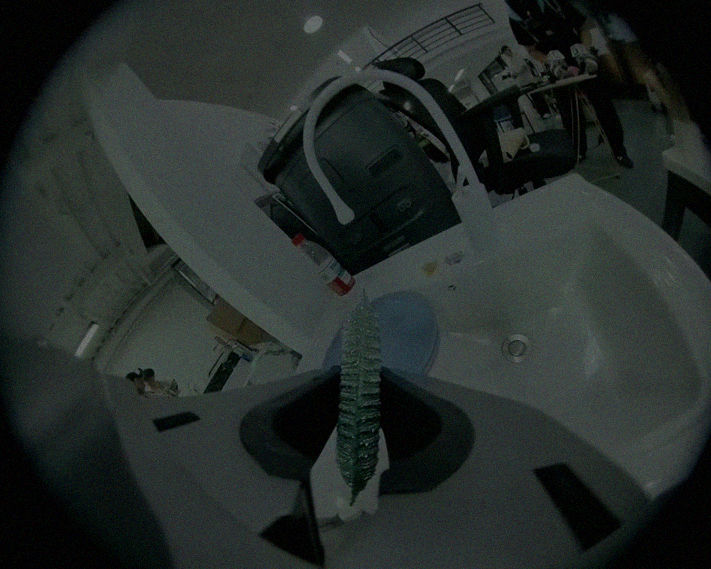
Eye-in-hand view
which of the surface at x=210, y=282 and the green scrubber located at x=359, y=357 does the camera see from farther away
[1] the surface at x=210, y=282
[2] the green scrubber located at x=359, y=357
1

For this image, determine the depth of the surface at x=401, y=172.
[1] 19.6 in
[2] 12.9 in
1

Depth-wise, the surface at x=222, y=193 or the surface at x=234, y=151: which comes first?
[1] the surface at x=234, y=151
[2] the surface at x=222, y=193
2

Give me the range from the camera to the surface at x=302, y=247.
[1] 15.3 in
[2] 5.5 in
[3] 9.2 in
1

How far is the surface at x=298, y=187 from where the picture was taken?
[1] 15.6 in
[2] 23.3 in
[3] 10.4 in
2

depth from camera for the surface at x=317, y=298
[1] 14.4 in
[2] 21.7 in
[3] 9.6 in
2

